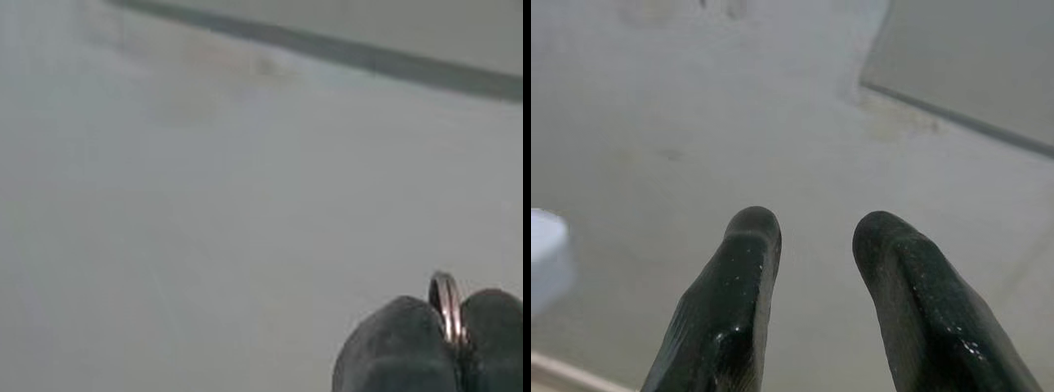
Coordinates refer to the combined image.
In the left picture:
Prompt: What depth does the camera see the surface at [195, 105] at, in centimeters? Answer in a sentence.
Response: The surface at [195, 105] has a depth from the camera of 39 cm.

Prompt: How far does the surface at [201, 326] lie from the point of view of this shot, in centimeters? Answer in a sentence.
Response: The surface at [201, 326] lies at roughly 42 cm from the camera.

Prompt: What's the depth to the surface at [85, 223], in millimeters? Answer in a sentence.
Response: From the viewpoint of this photo, the surface at [85, 223] is 444 mm away.

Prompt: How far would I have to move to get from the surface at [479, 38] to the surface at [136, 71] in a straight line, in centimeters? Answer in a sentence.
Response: The straight-line distance between the surface at [479, 38] and the surface at [136, 71] is 17 cm.

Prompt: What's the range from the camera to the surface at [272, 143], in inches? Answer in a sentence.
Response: In this image, the depth of the surface at [272, 143] is roughly 15 in.

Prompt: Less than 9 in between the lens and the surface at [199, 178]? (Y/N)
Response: N

